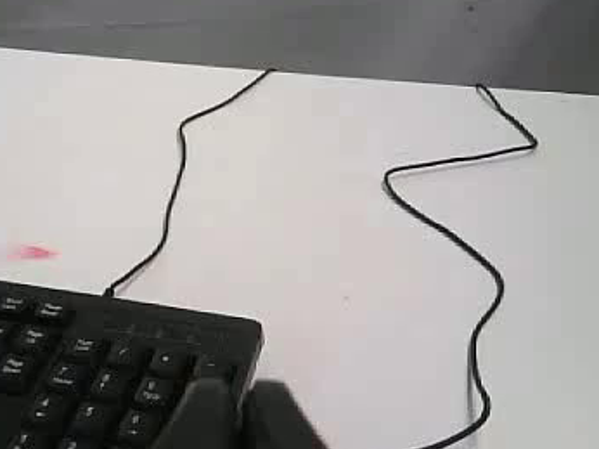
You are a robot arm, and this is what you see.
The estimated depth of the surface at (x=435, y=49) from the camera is 123 centimeters.
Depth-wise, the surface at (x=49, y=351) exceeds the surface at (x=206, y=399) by 24 centimeters.
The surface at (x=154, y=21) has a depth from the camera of 124 centimeters.
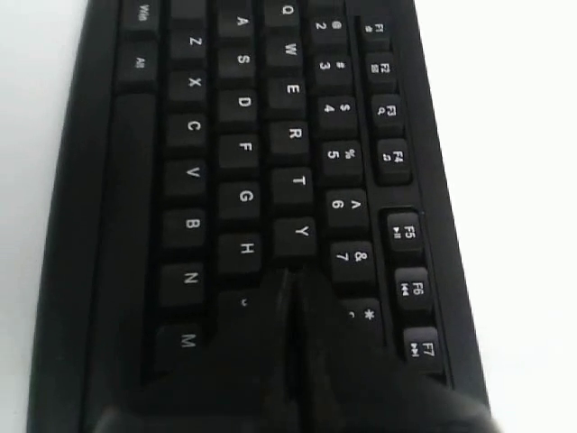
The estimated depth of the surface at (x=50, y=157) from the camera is 18 centimeters.
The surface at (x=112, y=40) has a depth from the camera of 18 centimeters.
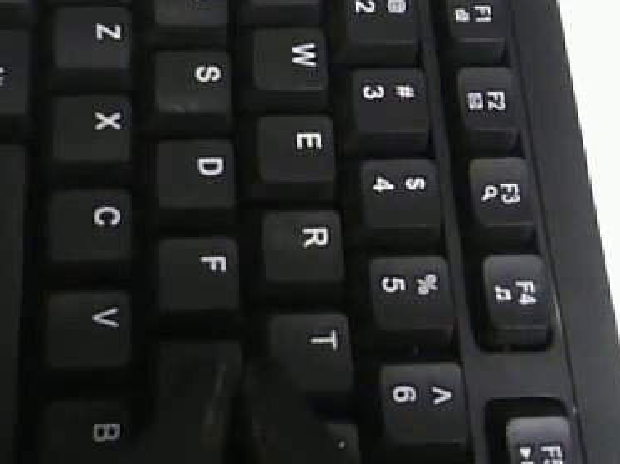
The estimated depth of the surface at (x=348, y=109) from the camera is 16 centimeters.
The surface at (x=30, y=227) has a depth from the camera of 14 centimeters.
